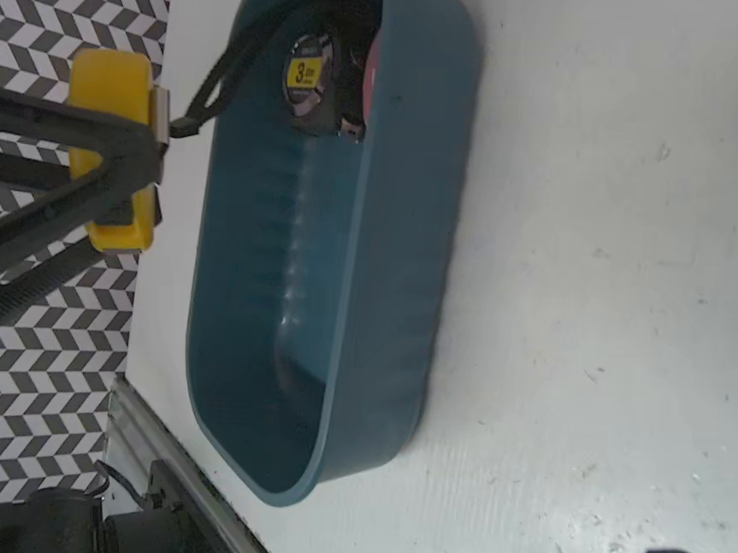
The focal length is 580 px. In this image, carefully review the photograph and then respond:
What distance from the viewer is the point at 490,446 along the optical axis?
239 mm

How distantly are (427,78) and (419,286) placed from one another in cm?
8.0

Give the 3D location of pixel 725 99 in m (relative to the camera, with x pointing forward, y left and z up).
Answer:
(0.183, -0.106, 0.051)

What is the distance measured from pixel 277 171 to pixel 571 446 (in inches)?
8.73

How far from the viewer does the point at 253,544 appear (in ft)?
1.222

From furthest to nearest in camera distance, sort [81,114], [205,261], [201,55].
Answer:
1. [201,55]
2. [205,261]
3. [81,114]

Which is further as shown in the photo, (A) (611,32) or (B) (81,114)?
(A) (611,32)

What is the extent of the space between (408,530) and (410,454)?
3.1 cm

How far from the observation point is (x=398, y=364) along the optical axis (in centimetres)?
24.5

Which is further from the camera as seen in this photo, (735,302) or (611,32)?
(611,32)

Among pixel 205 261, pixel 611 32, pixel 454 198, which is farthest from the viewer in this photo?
pixel 205 261

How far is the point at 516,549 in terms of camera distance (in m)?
0.228

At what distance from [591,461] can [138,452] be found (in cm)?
48.1

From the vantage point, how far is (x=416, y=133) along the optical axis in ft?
0.755

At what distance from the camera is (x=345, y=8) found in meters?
0.285

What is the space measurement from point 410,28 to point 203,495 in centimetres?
34.1

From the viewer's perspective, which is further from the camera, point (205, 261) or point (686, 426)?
point (205, 261)

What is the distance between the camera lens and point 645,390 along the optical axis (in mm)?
196

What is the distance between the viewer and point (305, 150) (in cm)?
34.6

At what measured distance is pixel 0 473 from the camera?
0.622 meters

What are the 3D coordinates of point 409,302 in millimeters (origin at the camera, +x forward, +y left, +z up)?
(242, -16, -10)

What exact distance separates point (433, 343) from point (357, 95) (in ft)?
0.404

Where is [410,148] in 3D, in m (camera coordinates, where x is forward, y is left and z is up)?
(0.228, -0.016, 0.048)
